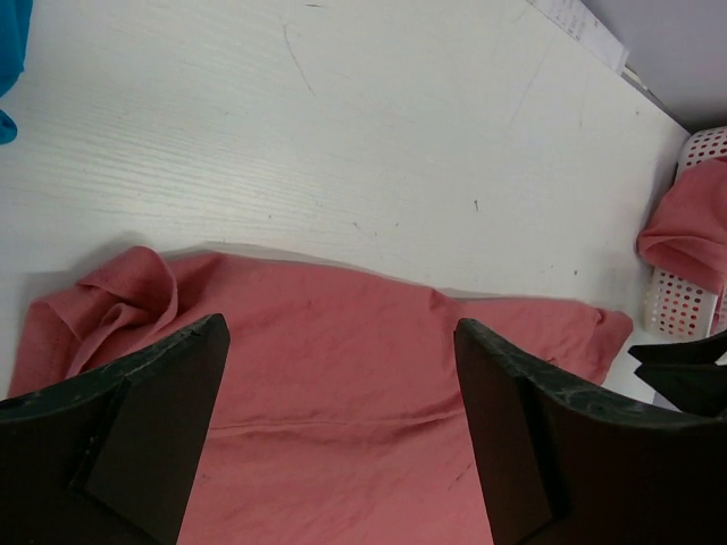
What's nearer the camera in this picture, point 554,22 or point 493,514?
Point 493,514
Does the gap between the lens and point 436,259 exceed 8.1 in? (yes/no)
Yes
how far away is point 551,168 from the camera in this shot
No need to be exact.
About 17 in
